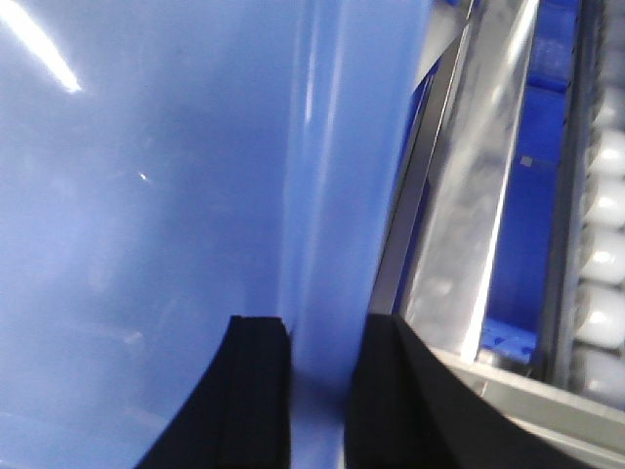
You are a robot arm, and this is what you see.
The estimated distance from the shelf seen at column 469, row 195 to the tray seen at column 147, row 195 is 16.4 centimetres.
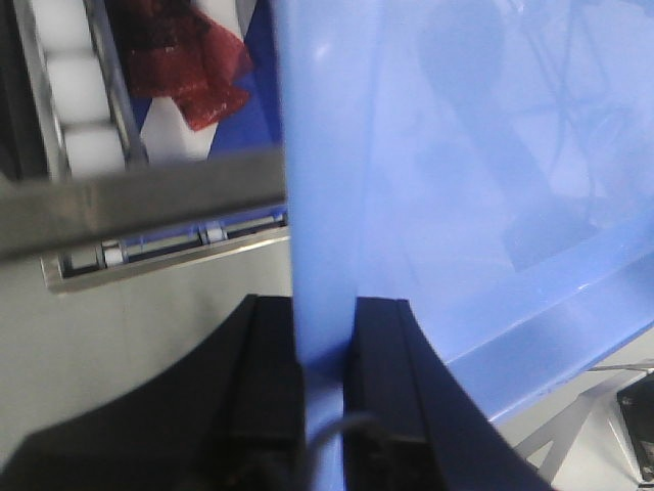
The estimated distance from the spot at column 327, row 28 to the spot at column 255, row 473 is 6.4 centimetres.
